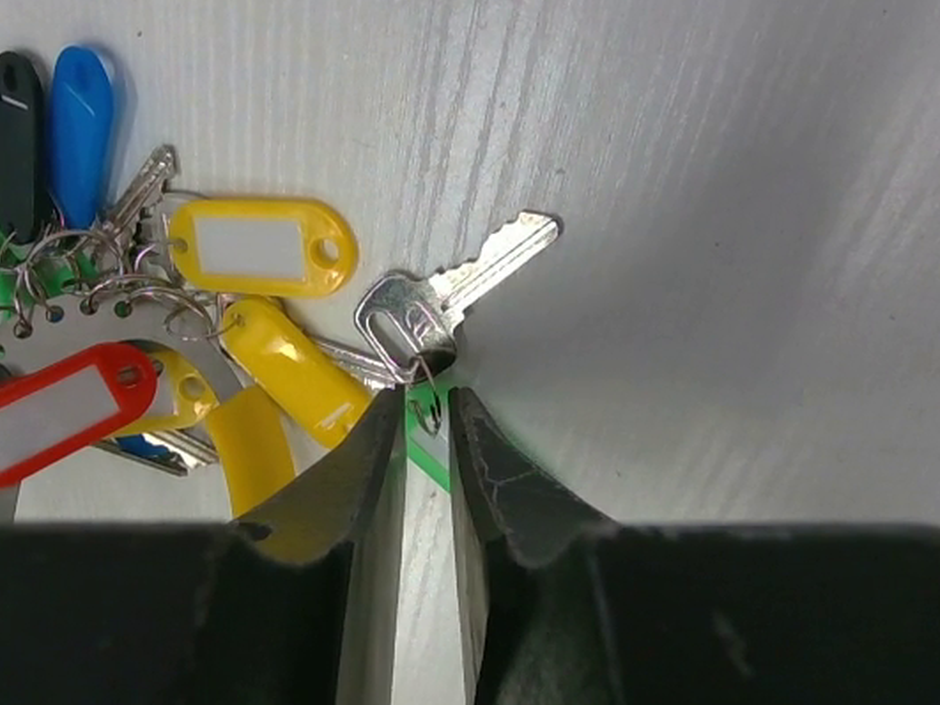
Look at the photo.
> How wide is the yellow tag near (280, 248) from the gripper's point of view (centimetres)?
2.2
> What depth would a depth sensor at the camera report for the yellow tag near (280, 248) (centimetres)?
15.6
